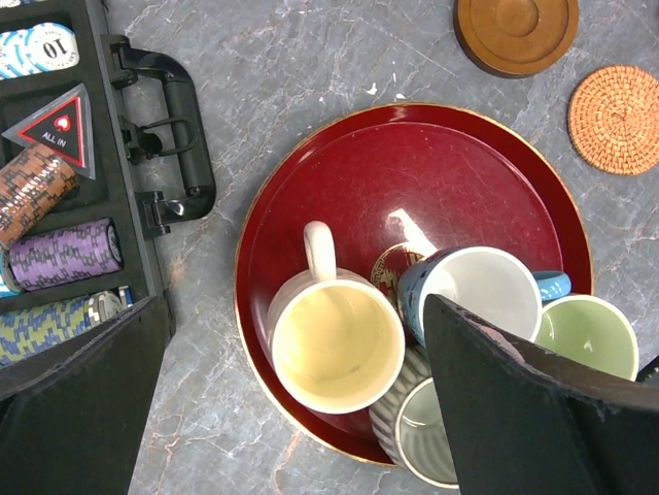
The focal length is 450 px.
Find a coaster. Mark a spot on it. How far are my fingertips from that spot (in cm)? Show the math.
Where the fingertips would meet: at (292, 304), depth ≈ 14.9 cm
Coaster: at (623, 118), depth ≈ 39.7 cm
Forward = object depth − fingertip depth = 39.7 − 14.9 = 24.8 cm
Right of the fingertips ≈ 29.5 cm
Down from the fingertips ≈ -13.6 cm
Total distance = √(forward² + right² + down²) = √(24.8² + 29.5² + (-13.6)²) = 40.9 cm
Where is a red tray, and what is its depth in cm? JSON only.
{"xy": [423, 180], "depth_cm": 38.9}
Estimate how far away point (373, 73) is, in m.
0.392
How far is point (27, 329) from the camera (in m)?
0.310
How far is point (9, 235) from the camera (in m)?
0.294
